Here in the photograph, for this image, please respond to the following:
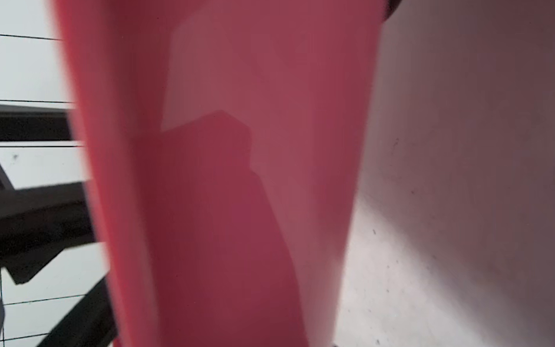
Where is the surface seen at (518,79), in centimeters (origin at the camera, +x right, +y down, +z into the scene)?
(6.2, -2.3, 10.3)

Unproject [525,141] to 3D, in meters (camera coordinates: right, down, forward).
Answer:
(0.062, -0.008, 0.102)

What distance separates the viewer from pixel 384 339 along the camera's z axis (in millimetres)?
161

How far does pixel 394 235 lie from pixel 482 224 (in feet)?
0.133

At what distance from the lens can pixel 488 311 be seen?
115 mm

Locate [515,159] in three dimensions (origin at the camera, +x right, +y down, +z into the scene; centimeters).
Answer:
(6.1, -0.4, 10.5)

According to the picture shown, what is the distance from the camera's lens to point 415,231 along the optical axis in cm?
14.2

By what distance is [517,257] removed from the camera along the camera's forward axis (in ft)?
0.349

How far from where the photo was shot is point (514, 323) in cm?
10.8

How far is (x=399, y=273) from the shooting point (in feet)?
0.495

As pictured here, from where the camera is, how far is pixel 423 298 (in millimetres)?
140

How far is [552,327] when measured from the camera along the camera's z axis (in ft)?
0.325

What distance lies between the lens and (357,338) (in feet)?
0.587
